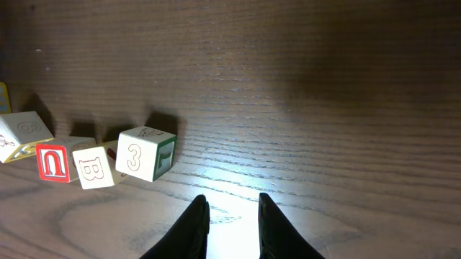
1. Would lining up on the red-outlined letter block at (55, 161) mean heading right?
no
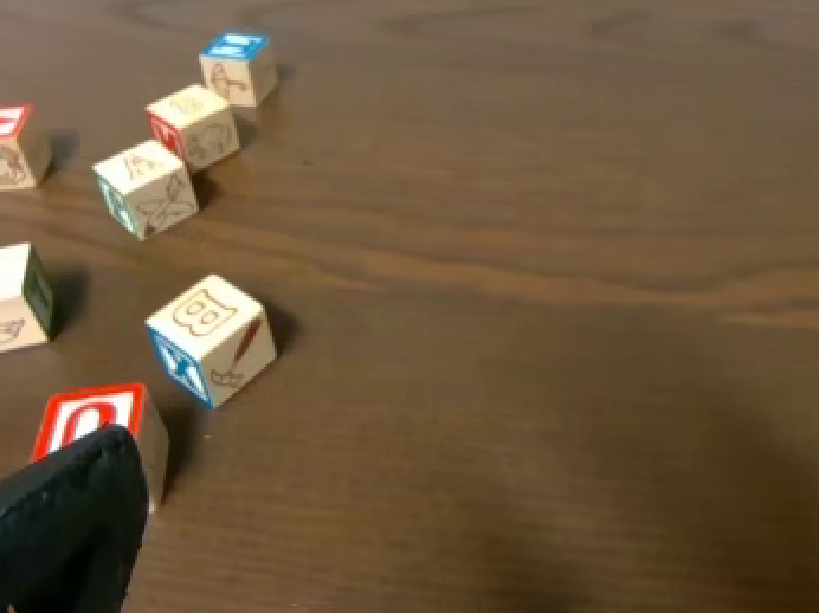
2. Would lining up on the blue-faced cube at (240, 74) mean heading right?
no
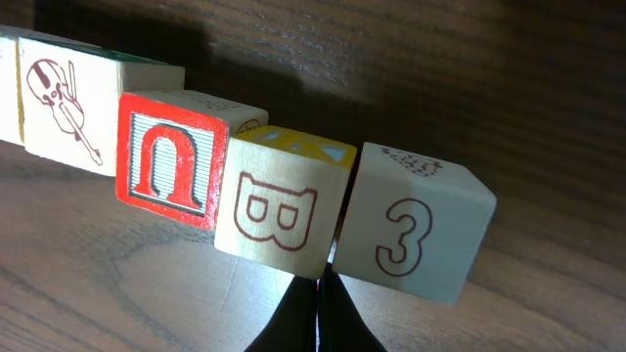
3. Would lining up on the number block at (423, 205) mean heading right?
yes
